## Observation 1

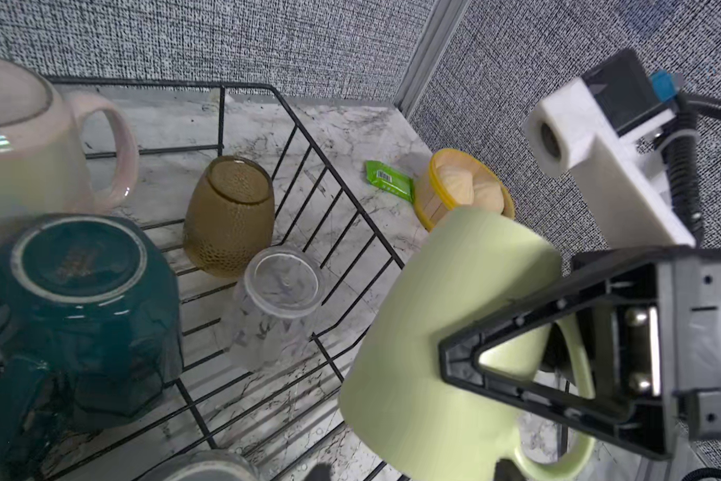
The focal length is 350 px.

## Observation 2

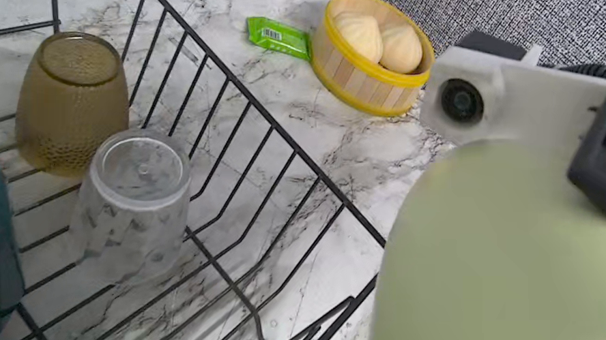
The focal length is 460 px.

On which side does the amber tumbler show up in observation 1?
left

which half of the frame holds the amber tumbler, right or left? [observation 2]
left

